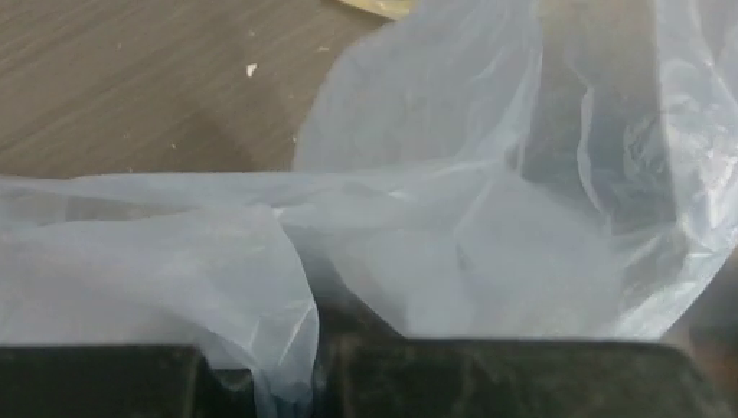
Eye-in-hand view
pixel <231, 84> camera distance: 45.4 cm
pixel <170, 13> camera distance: 42.6 cm
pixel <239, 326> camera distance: 8.6 cm
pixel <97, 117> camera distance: 40.5 cm
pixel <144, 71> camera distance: 41.9 cm
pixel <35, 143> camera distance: 38.5 cm
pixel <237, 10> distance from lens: 45.2 cm
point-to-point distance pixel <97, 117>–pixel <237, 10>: 13.1 cm
